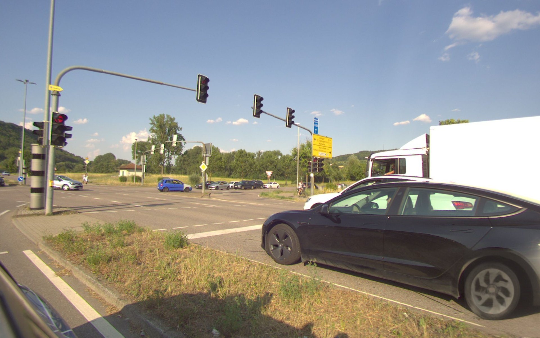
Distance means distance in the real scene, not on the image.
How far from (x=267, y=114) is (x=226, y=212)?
7.56 m

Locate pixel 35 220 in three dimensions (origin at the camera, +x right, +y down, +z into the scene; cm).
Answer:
(-727, 161, 887)

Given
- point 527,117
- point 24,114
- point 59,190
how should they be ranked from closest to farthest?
point 527,117 < point 59,190 < point 24,114

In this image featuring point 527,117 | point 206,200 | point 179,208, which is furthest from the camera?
point 206,200

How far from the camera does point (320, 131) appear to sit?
72.3ft

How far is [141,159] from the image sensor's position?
47604mm

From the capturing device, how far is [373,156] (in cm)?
1080

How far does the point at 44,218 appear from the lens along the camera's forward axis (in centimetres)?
940

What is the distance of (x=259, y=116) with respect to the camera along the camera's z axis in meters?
17.1

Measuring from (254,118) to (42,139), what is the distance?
10.2 m

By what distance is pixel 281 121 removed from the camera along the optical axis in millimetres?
19156

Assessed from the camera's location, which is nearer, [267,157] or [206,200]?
[206,200]

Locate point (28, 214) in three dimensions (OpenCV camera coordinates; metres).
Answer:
(-8.04, 1.53, 9.52)

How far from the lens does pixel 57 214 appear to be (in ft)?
32.8

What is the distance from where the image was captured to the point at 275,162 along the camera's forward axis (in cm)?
7974

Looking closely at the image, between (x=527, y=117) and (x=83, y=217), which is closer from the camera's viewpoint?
(x=527, y=117)

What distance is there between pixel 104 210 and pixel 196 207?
4.61 m

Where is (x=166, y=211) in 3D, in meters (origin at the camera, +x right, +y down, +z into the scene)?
(-4.49, 1.89, 12.69)

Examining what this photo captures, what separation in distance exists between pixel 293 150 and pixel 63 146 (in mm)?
41119

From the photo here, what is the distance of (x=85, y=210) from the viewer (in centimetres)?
1205

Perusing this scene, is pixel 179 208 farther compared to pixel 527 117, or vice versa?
pixel 179 208

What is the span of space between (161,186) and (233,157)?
40.7 m

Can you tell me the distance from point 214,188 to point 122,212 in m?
31.9
